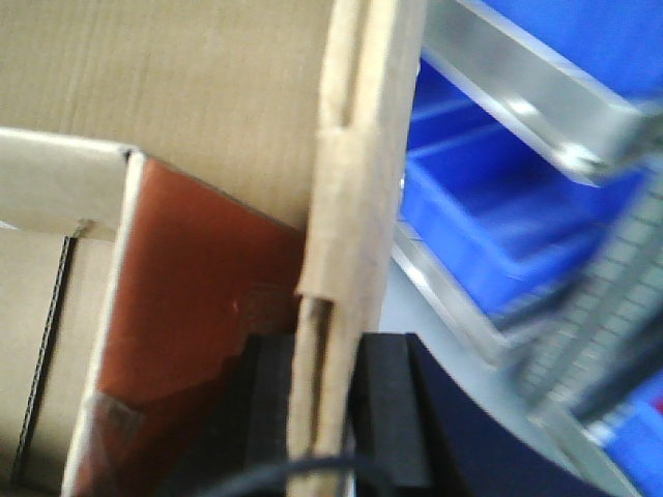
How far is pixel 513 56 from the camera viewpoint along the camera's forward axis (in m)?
0.618

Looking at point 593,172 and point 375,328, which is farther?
point 593,172

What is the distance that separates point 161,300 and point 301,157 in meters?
0.172

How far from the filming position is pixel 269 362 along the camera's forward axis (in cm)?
9.3

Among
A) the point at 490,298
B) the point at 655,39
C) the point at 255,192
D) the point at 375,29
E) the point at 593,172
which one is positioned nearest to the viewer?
the point at 375,29

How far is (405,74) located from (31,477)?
0.272m

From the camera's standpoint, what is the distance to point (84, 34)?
11.51 inches

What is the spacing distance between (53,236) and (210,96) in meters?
0.115

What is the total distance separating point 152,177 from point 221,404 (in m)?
0.046

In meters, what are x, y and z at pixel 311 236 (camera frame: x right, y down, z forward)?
(-0.003, 0.001, 0.087)

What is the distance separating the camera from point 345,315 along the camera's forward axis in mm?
87

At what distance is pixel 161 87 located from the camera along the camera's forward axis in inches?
11.21

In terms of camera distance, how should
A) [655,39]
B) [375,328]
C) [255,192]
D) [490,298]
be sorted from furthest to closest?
[490,298]
[655,39]
[255,192]
[375,328]

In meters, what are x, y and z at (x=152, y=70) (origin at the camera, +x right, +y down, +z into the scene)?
(-0.099, -0.089, 0.286)

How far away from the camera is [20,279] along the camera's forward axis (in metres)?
0.282

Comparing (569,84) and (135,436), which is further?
(569,84)

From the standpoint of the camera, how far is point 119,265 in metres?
0.097

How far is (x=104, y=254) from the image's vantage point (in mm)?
287

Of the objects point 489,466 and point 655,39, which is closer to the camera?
point 489,466

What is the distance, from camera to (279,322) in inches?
6.32

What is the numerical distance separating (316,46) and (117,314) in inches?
8.41

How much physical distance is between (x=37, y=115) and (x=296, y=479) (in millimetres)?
295

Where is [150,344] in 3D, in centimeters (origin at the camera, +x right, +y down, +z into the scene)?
(-3.7, 2.3, 10.6)
